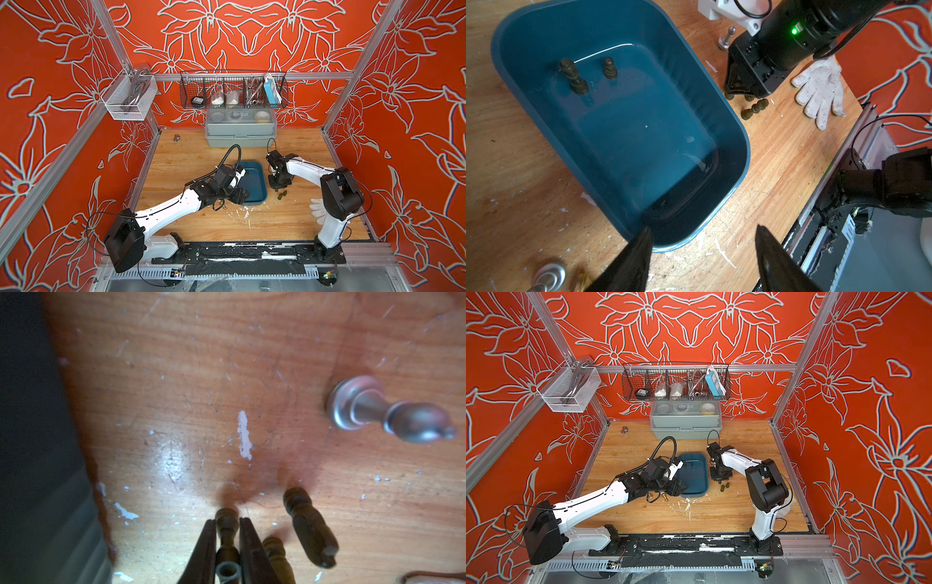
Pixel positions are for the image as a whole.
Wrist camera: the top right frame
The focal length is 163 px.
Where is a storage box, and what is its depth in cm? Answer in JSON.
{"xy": [688, 83], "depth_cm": 22.8}
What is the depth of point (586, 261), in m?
0.171
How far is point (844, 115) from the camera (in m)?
0.397
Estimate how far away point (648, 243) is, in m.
0.091
